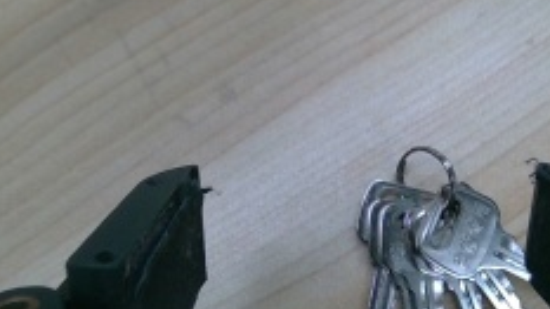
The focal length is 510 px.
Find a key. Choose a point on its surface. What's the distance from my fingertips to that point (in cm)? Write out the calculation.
Where the fingertips would meet: at (355, 204), depth ≈ 11.4 cm
Key: at (421, 286), depth ≈ 14.3 cm
Ahead = object depth − fingertip depth = 14.3 − 11.4 = 2.9 cm
Right of the fingertips ≈ 2.1 cm
Down from the fingertips ≈ 2.5 cm
Distance = √(ahead² + right² + down²) = √(2.9² + 2.1² + 2.5²) = 4.4 cm
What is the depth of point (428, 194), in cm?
15.1
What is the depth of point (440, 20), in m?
0.167
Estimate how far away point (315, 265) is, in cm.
15.0
